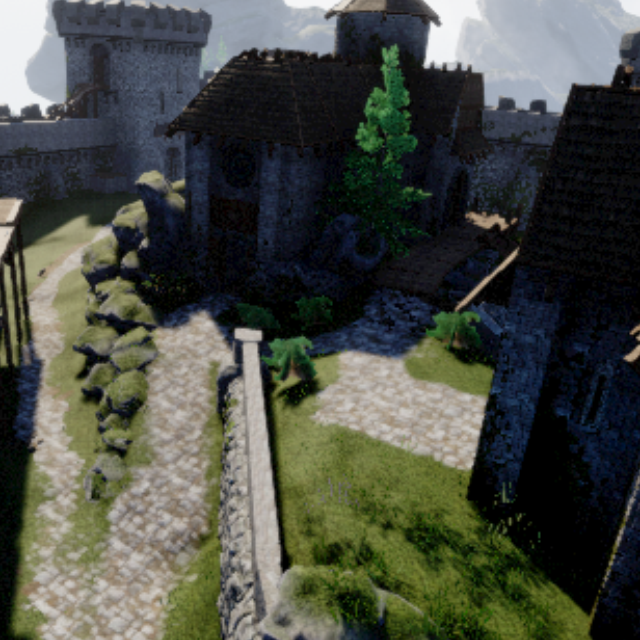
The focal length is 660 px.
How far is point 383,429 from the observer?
60.9 ft

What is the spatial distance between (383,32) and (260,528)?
105 ft

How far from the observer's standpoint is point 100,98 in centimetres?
6681

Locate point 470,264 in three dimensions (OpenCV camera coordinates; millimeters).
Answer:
(7628, -2748, 34961)

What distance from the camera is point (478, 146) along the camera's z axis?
41227mm

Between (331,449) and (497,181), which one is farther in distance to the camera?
(497,181)

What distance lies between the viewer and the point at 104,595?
1744 centimetres

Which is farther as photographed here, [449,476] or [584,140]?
[449,476]

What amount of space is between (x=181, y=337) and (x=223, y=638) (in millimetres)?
15338

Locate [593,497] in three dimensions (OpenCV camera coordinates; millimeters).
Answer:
(5831, 3852, 14578)

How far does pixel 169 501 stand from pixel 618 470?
42.1 ft

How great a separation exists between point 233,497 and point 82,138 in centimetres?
5497

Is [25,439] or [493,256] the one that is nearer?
[25,439]

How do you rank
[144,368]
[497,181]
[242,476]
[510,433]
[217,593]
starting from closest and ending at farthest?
[510,433] < [217,593] < [242,476] < [144,368] < [497,181]

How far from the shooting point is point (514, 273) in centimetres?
1447

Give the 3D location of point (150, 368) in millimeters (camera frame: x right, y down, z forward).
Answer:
(-6883, 2008, 26355)

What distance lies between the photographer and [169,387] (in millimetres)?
25252

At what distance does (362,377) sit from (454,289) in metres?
13.1

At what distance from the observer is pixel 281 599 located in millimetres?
11495

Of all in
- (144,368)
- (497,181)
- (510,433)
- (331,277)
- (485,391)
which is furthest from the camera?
(497,181)

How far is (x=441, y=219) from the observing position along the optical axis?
4028 cm

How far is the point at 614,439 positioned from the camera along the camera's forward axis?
46.1 feet

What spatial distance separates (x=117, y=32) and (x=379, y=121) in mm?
43880
